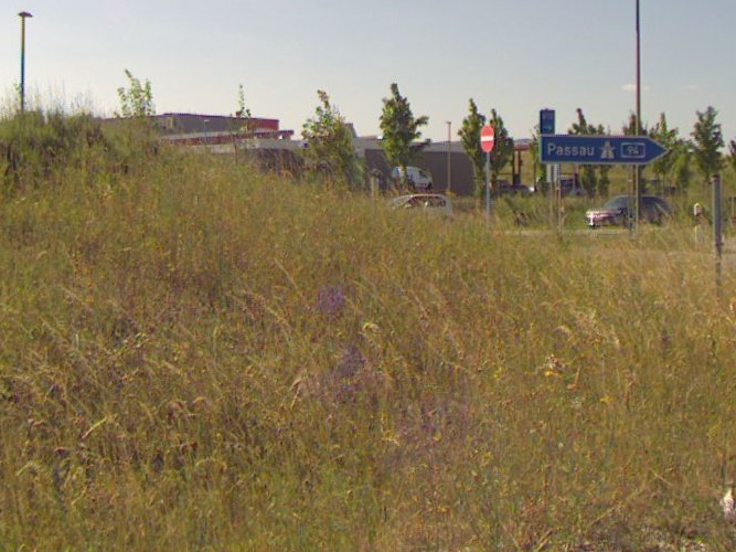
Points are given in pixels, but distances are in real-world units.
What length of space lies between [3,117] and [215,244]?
10.4 feet

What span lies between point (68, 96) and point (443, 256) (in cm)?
457

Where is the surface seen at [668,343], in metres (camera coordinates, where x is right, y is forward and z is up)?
(1.99, 7.77, -0.42)

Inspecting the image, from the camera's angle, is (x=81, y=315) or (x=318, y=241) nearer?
(x=81, y=315)

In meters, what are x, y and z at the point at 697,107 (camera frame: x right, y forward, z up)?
(23.97, 83.09, 12.08)

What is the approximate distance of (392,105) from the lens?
58.0m

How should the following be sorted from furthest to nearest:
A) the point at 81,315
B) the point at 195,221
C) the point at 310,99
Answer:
1. the point at 310,99
2. the point at 195,221
3. the point at 81,315

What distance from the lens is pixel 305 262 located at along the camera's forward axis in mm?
7628

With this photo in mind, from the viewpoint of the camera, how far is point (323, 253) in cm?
806

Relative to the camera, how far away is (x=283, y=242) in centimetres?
824

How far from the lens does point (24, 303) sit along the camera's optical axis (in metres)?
6.31

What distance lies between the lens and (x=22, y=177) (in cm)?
865

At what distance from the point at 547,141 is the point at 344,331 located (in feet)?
78.1

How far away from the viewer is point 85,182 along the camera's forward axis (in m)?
8.84

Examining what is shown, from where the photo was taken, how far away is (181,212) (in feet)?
28.2

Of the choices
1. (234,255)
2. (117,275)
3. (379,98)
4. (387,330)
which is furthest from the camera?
(379,98)

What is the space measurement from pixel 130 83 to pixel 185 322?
44.6 m

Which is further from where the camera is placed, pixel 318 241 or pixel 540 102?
pixel 540 102

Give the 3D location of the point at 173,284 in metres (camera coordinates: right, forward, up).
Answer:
(-1.33, 7.36, -0.06)

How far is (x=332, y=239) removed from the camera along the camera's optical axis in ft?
28.9

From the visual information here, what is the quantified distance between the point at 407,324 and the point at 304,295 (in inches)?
37.6

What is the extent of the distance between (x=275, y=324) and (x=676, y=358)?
103 inches

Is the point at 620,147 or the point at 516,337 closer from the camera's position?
the point at 516,337
